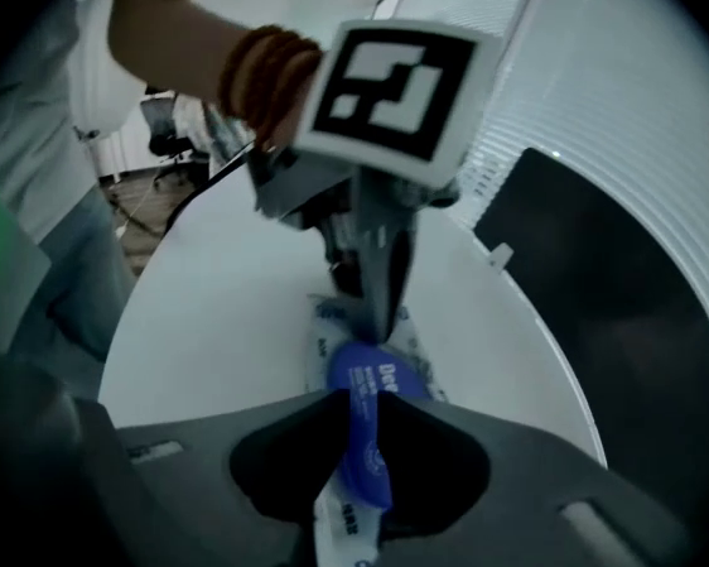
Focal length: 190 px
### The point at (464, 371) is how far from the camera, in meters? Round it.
around 0.18 m

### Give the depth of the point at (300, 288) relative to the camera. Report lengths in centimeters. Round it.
around 21 cm

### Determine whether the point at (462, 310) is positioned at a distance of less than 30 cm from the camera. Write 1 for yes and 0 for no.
1

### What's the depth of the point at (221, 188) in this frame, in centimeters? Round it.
around 34 cm

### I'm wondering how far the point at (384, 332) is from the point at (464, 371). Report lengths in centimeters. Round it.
around 12 cm

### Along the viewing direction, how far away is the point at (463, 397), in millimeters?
around 158 mm

